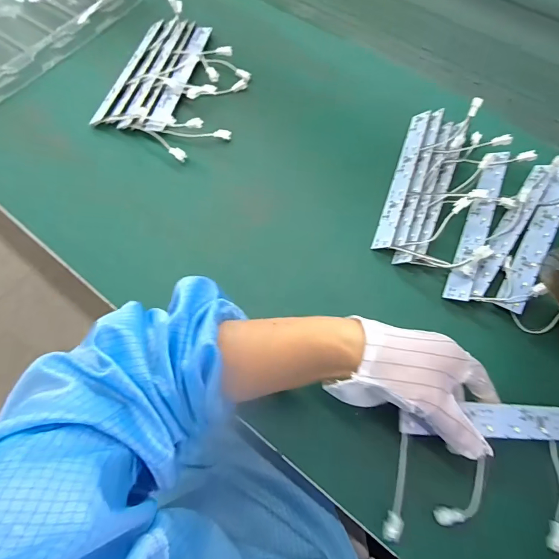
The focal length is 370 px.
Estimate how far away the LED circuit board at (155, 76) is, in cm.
49.1
